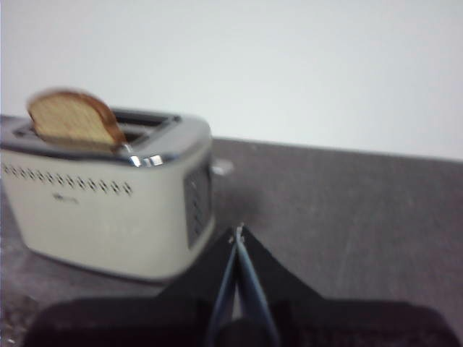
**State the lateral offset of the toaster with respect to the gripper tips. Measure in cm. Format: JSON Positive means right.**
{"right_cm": -11.7}

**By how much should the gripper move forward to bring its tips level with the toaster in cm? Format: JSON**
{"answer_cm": 20.0}

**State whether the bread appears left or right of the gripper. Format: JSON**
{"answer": "left"}

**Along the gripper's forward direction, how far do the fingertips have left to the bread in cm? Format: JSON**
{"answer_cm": 24.1}

